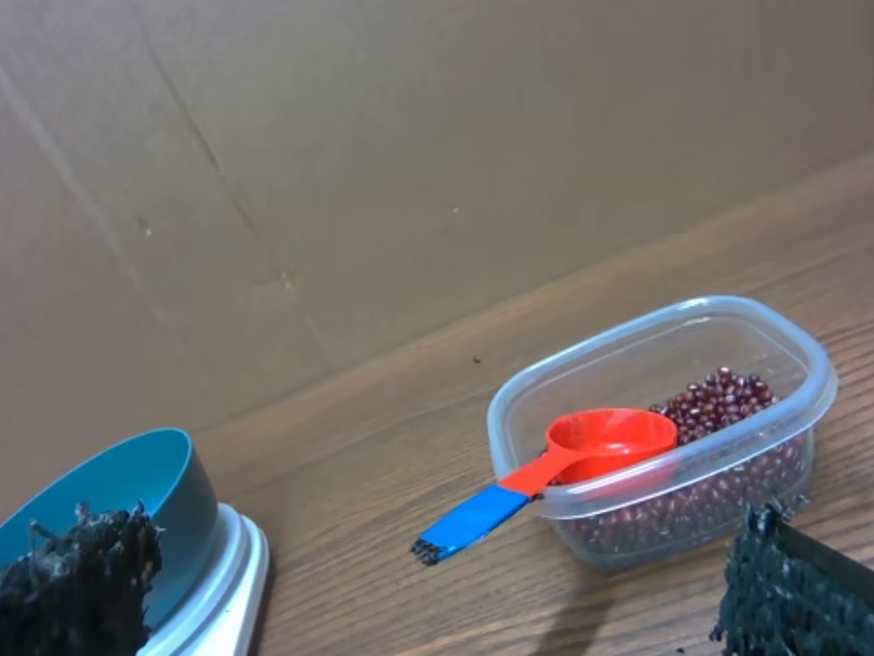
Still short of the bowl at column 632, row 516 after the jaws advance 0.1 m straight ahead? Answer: Yes.
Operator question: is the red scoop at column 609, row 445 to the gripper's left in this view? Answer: No.
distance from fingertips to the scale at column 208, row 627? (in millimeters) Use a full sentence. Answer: The gap from the gripper tips to the scale at column 208, row 627 is around 318 mm.
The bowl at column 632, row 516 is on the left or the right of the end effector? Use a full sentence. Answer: With the gripper as reference, the bowl at column 632, row 516 sits to the right.
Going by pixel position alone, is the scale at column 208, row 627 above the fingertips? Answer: No.
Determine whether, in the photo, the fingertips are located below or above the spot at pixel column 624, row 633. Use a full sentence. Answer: The fingertips appear above the spot at pixel column 624, row 633 in the photo.
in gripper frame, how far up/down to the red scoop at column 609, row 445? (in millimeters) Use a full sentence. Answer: The gripper's vertical error to the red scoop at column 609, row 445, expressed in its own frame, is 116 mm down.
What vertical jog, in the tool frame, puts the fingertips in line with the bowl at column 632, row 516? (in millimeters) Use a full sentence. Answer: For the arm to point straight at the bowl at column 632, row 516, its up/down shift in the end effector's frame is 112 mm down.
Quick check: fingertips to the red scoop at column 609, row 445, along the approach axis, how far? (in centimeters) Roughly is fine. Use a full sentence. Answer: The remaining forward travel before the fingers are even with the red scoop at column 609, row 445 is 19 cm.
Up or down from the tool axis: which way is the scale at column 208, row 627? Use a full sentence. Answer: In the end effector's frame, the vertical direction toward the scale at column 208, row 627 is down.
